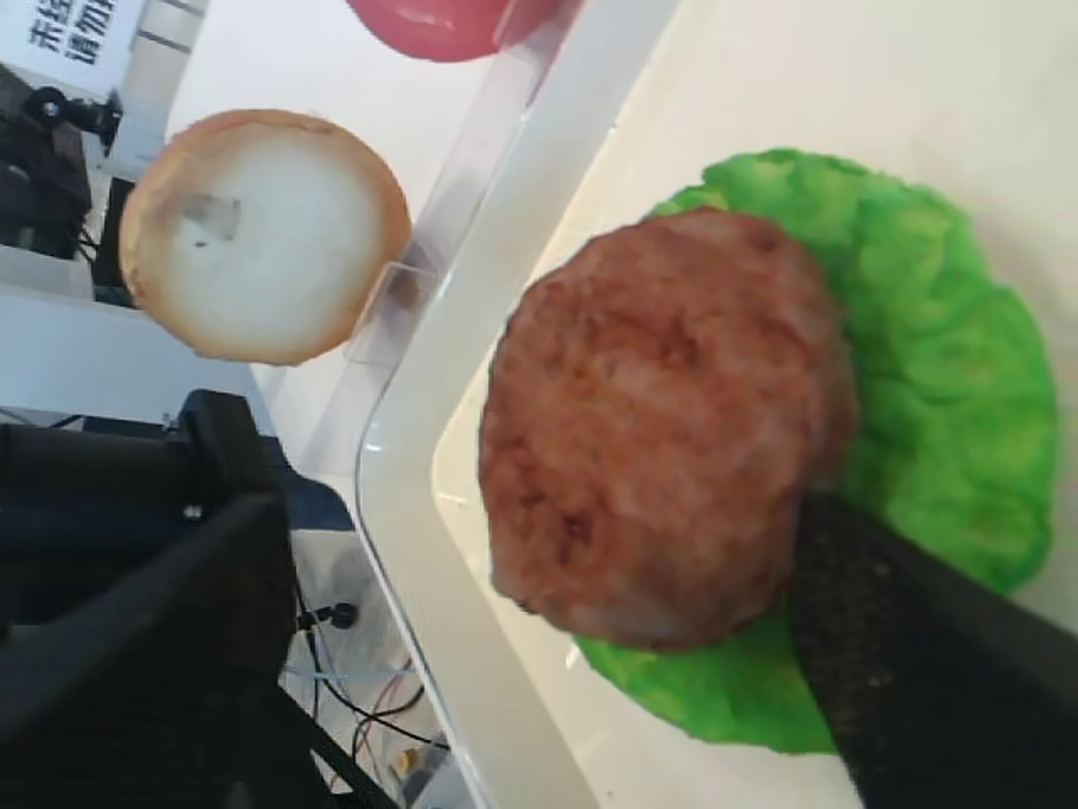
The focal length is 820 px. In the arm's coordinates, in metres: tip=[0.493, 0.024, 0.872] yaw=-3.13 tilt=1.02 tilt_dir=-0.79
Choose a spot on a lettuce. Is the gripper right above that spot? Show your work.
Lettuce: at (935, 423)
Going straight down, the gripper lands at: (632, 554)
Offset right in the image ≈ 0.035 m
Offset up in the image ≈ 0.023 m
Image right, in the arm's axes = (cos(yaw), sin(yaw)) = (cos(-3.13), sin(-3.13)) = (-1.000, -0.012)
Image up, in the arm's axes = (-sin(yaw), cos(yaw)) = (0.012, -1.000)
Move = offset right × image right + offset up × image up = 0.035 × (-1.000, -0.012) + 0.023 × (0.012, -1.000) = (-0.035, -0.023) m
New position = tip + move = (0.493, 0.024) + (-0.035, -0.023) = (0.458, 0.001) m
Distance to move = √((-0.035)² + (-0.023)²) = 0.042 m
Lined up (within 0.02 m)? 0.042 ≥ 0.02, so no
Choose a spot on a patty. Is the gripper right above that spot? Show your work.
Patty: at (666, 423)
Going straight down, the gripper lands at: (632, 554)
Offset right in the image ≈ 0.008 m
Offset up in the image ≈ 0.021 m
Image right, in the arm's axes = (cos(yaw), sin(yaw)) = (cos(-3.13), sin(-3.13)) = (-1.000, -0.012)
Image up, in the arm's axes = (-sin(yaw), cos(yaw)) = (0.012, -1.000)
Move = offset right × image right + offset up × image up = 0.008 × (-1.000, -0.012) + 0.021 × (0.012, -1.000) = (-0.008, -0.021) m
New position = tip + move = (0.493, 0.024) + (-0.008, -0.021) = (0.485, 0.003) m
Distance to move = √((-0.008)² + (-0.021)²) = 0.022 m
Lined up (within 0.02 m)? 0.022 ≥ 0.02, so no
